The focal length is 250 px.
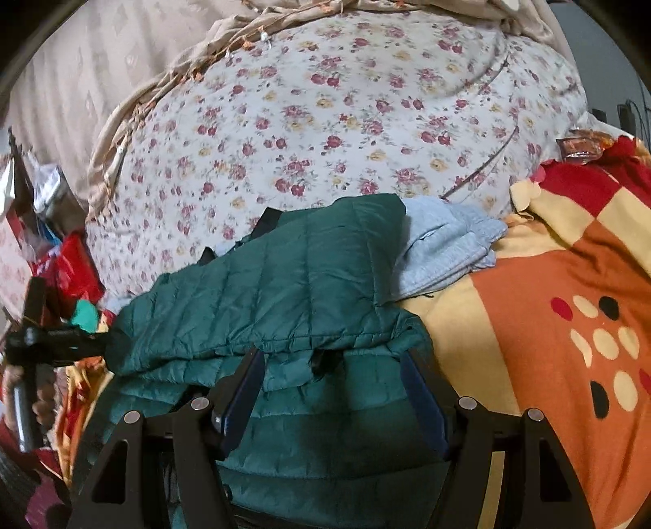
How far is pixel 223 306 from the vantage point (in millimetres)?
204

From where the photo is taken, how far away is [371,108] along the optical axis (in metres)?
0.351

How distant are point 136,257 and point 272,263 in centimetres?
55.6

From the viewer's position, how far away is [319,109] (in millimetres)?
360

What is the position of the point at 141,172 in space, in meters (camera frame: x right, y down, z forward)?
(-0.474, -0.295, 0.455)

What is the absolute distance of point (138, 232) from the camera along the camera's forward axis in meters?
0.534

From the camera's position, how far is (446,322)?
213mm

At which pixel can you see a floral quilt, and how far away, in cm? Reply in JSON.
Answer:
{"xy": [325, 121], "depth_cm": 36.7}

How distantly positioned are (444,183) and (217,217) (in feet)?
1.322

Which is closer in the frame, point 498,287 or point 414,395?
point 414,395

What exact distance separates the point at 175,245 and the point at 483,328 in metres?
0.567

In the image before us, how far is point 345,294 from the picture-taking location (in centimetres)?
16.5

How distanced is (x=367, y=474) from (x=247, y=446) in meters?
0.088

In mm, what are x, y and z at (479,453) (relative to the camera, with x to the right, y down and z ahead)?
(42, 46, 49)

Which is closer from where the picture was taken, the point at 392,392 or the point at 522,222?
the point at 392,392

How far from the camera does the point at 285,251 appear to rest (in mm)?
227

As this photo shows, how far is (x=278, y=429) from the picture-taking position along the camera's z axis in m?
0.153

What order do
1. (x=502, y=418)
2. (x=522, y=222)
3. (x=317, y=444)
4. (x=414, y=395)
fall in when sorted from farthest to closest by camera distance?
1. (x=522, y=222)
2. (x=317, y=444)
3. (x=414, y=395)
4. (x=502, y=418)
